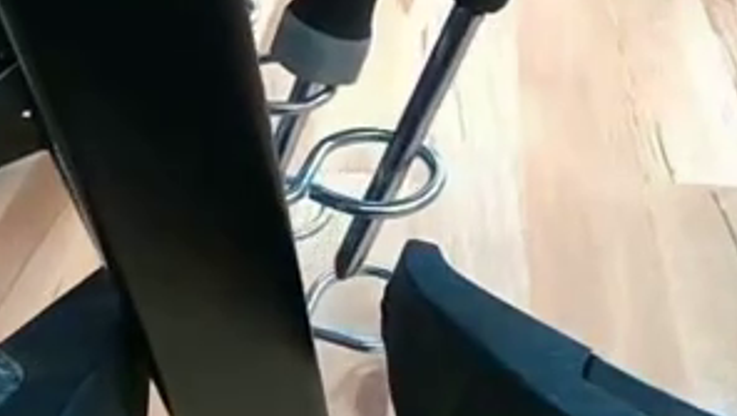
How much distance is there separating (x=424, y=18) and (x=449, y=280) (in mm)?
362

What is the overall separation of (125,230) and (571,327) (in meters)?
0.236

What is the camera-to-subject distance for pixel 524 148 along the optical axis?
0.357 metres

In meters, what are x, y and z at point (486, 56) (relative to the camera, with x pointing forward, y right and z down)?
(0.412, 0.056, -0.075)

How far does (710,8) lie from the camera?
16.97 inches

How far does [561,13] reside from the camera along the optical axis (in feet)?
1.429

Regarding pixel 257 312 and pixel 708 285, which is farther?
pixel 708 285

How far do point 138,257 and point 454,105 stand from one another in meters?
0.317

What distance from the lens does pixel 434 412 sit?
0.094 m

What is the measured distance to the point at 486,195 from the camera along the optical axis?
336 millimetres

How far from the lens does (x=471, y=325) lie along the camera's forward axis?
8.6 centimetres

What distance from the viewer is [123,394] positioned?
78 mm

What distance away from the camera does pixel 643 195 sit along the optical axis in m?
0.333

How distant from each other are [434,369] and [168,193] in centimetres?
3.8

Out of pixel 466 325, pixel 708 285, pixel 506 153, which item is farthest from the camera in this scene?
pixel 506 153

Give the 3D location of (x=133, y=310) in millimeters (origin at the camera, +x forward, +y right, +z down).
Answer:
(77, -23, 10)

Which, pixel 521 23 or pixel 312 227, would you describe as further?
pixel 521 23
